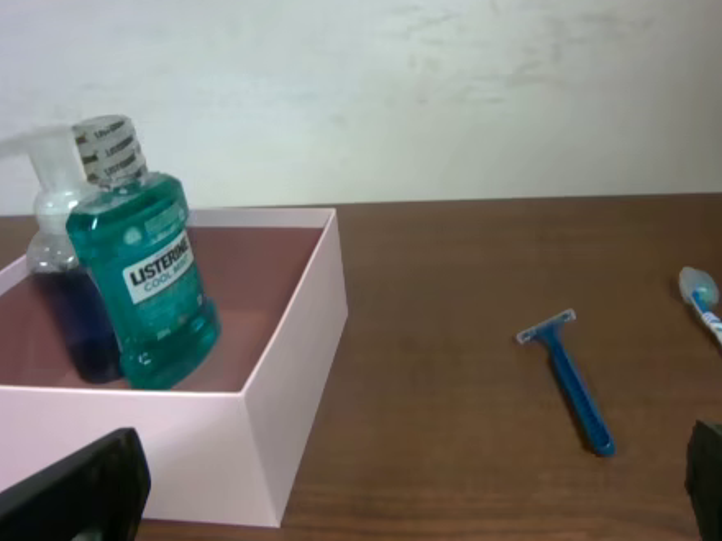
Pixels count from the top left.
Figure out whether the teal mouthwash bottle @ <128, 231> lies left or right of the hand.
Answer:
left
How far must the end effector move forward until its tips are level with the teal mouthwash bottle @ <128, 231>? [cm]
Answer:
20.8 cm
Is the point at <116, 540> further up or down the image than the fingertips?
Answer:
down
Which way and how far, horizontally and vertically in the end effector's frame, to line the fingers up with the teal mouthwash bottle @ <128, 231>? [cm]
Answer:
15.7 cm left; 3.9 cm down
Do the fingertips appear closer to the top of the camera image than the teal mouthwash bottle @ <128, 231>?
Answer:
no
